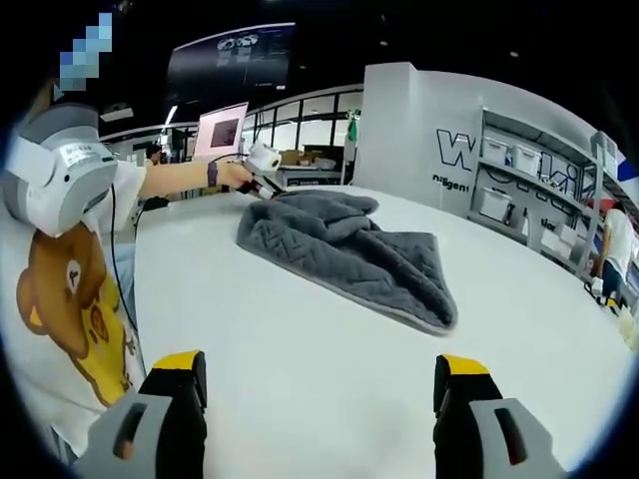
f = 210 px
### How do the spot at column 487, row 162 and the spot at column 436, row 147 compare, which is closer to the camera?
the spot at column 487, row 162

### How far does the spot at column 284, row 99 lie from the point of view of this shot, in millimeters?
4012 mm

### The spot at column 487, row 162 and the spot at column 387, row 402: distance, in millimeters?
2323 mm

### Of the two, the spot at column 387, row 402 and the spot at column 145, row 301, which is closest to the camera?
the spot at column 387, row 402

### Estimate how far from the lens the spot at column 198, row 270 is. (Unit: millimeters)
262 mm

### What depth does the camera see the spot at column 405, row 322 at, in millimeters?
210 mm

